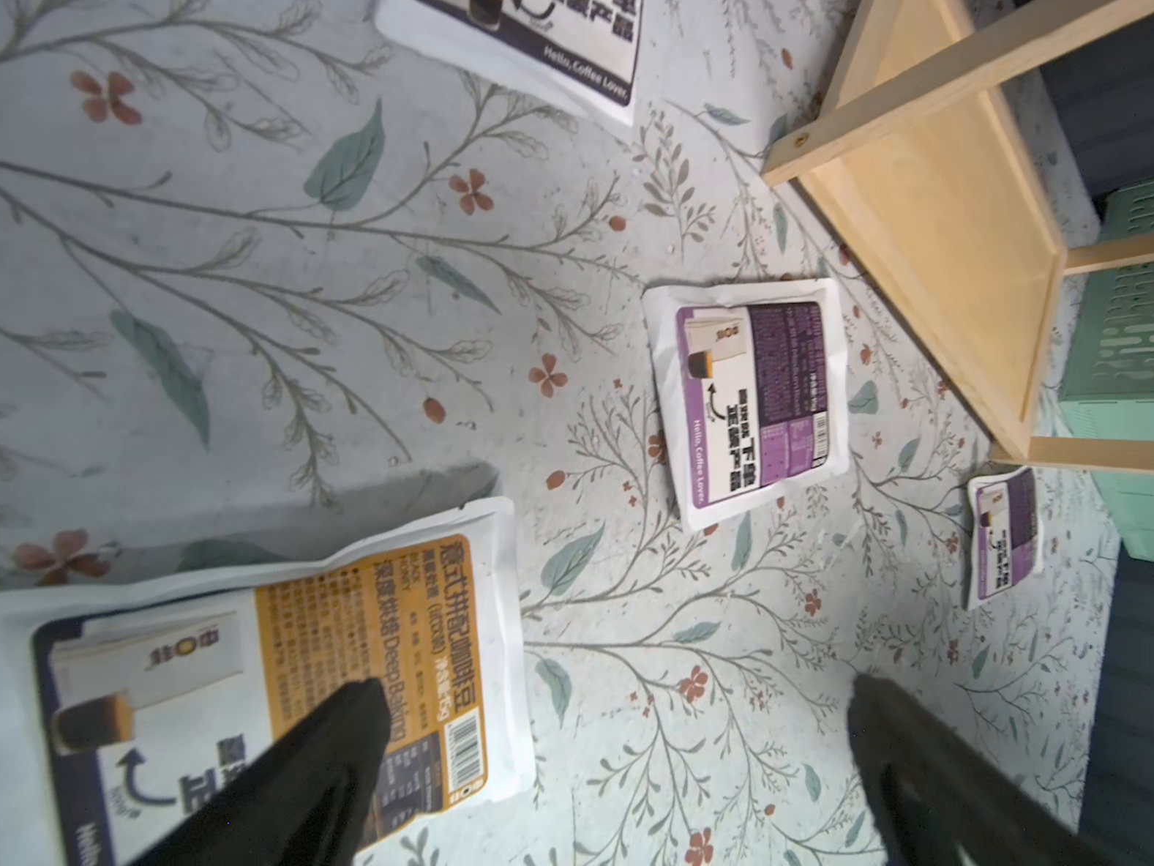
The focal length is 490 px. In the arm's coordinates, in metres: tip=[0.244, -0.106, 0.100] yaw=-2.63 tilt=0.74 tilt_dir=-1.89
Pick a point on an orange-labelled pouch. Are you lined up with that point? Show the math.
Orange-labelled pouch: at (366, 596)
Spot straight below the gripper: (480, 597)
Offset right in the image ≈ -0.032 m
Offset up in the image ≈ 0.006 m
Image right, in the arm's axes = (cos(yaw), sin(yaw)) = (cos(-2.63), sin(-2.63)) = (-0.872, -0.490)
Image up, in the arm's axes = (-sin(yaw), cos(yaw)) = (0.490, -0.872)
Move = offset right * image right + offset up * image up = -0.032 * (-0.872, -0.490) + 0.006 * (0.490, -0.872) = (0.031, 0.010) m
Goal = tip + move = (0.244, -0.106) + (0.031, 0.010) = (0.275, -0.096) m
Distance to move = sqrt(0.031^2 + 0.010^2) = 0.033 m
Lined up (within 0.02 m)? 0.033 >= 0.02, so no
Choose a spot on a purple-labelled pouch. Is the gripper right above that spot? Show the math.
Purple-labelled pouch: at (762, 400)
Spot straight below the gripper: (480, 597)
Offset right in the image ≈ 0.130 m
Offset up in the image ≈ 0.061 m
Image right, in the arm's axes = (cos(yaw), sin(yaw)) = (cos(-2.63), sin(-2.63)) = (-0.872, -0.490)
Image up, in the arm's axes = (-sin(yaw), cos(yaw)) = (0.490, -0.872)
Move = offset right * image right + offset up * image up = 0.130 * (-0.872, -0.490) + 0.061 * (0.490, -0.872) = (-0.083, -0.117) m
Goal = tip + move = (0.244, -0.106) + (-0.083, -0.117) = (0.161, -0.223) m
Distance to move = sqrt((-0.083)^2 + (-0.117)^2) = 0.143 m
Lined up (within 0.02 m)? 0.143 >= 0.02, so no
